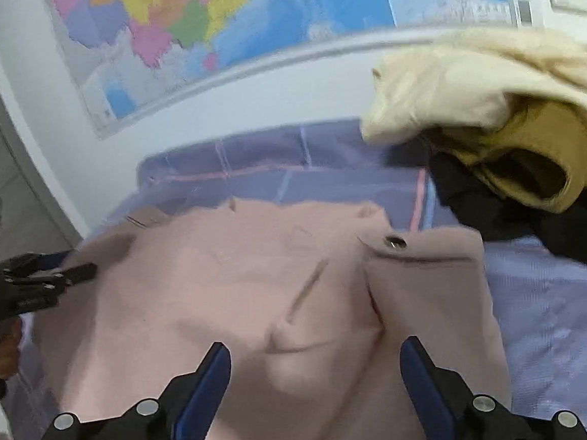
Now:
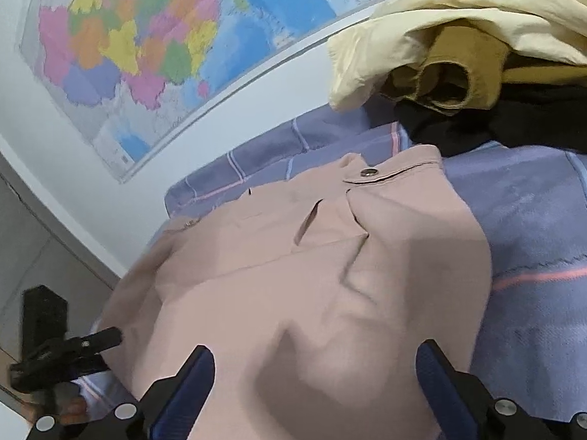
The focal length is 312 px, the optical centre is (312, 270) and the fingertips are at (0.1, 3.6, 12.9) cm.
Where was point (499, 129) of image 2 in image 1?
[549, 230]
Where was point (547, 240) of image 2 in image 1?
[571, 394]
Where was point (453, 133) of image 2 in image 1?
[499, 219]
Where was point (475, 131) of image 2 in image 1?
[520, 220]
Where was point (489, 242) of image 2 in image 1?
[512, 378]
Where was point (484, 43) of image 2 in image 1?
[584, 141]
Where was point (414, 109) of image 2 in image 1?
[458, 170]
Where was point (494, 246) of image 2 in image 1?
[518, 386]
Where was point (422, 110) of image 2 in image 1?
[468, 175]
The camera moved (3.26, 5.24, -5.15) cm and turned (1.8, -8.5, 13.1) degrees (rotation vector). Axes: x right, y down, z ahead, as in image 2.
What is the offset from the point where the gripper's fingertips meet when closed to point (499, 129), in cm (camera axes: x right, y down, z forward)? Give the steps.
In image 1: (549, 230)
Lens distortion: too large to triangulate
Depth: about 21.2 cm
Right of the camera: about 16.0 cm
Down from the camera: about -12.0 cm
Offset = (right, down, depth) - fingertips = (16.0, -12.0, 21.2) - (0.1, 3.6, 12.9) = (15.9, -15.6, 8.3) cm
Between the fingers? no
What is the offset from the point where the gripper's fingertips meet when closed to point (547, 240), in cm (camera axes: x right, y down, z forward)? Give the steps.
In image 1: (571, 394)
Lens distortion: too large to triangulate
Depth: about 14.0 cm
Right of the camera: about 13.4 cm
Down from the camera: about -1.7 cm
Offset = (right, down, depth) - fingertips = (13.4, -1.7, 14.0) - (0.1, 3.6, 12.9) = (13.3, -5.3, 1.1) cm
Between the fingers? no
